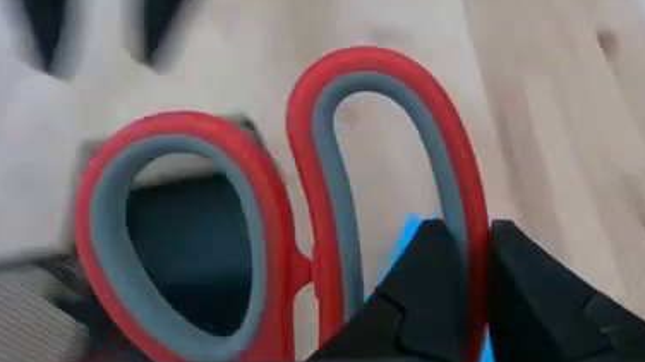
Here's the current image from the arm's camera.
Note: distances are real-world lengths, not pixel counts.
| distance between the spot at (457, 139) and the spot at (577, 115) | 29.3 centimetres |
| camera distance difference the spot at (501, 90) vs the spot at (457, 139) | 27.9 centimetres |
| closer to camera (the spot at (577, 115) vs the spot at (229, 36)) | the spot at (577, 115) |
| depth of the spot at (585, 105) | 35.2 centimetres |
